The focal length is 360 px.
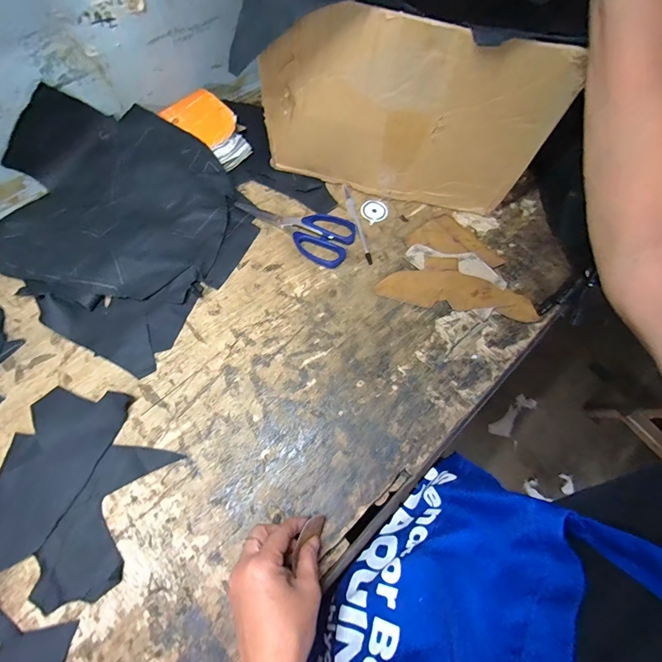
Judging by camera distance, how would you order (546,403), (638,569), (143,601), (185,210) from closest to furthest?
(638,569), (143,601), (185,210), (546,403)

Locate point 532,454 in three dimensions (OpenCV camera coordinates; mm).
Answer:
(622, 382, 1105)

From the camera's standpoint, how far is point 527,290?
49.2 cm

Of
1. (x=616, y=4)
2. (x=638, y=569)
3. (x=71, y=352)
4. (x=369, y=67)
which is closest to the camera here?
(x=638, y=569)

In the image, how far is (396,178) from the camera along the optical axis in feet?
1.673

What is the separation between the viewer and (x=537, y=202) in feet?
1.825

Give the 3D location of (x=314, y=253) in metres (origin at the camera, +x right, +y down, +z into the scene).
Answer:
(-0.023, -0.109, 0.506)

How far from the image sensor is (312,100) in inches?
16.81

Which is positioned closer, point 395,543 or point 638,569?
point 638,569

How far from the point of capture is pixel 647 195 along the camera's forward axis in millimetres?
263

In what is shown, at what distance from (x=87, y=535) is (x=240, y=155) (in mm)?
516

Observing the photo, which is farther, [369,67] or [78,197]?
[78,197]

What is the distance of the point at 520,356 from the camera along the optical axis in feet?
1.481

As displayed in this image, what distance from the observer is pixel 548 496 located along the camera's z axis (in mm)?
1071

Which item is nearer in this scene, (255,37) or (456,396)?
(255,37)

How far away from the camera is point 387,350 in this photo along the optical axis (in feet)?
1.461

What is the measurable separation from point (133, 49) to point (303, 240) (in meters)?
0.342

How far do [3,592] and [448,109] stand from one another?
0.655m

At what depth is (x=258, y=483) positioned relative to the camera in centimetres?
37.5

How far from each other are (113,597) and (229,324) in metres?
0.290

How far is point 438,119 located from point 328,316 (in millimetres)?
263

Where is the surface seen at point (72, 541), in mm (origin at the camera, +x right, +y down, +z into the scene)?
(-246, 200, 340)

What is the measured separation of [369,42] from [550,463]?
3.934 feet
